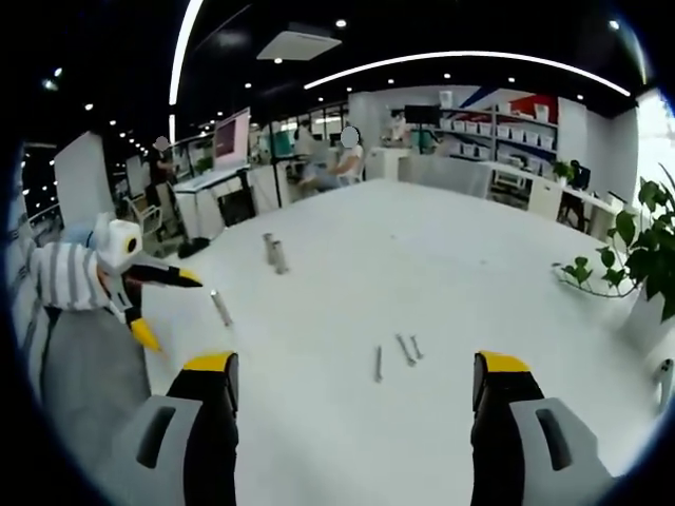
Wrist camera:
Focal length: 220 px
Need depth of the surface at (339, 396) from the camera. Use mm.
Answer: Roughly 208 mm
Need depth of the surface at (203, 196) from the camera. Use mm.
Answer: Roughly 1612 mm
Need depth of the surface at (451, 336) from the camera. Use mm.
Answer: Roughly 267 mm
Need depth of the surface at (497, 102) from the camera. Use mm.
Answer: Roughly 3241 mm
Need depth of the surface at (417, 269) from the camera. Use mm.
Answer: Roughly 413 mm
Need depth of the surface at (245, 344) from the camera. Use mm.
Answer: Roughly 272 mm
